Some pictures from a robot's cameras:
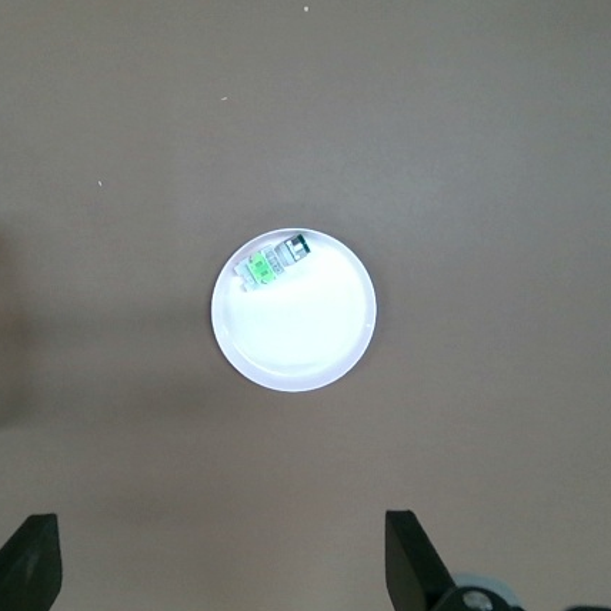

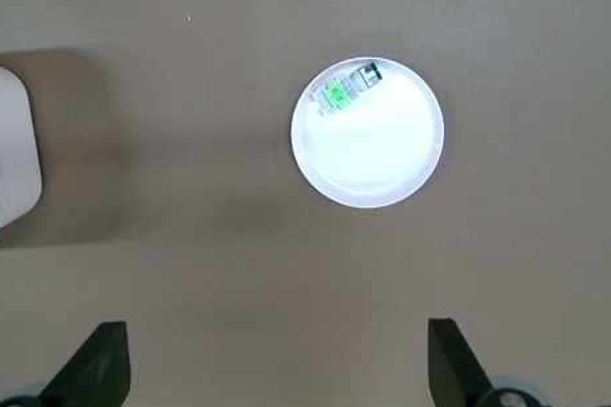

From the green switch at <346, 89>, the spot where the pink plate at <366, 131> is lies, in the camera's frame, 28 millimeters to the right, 49 millimeters down and 31 millimeters forward.
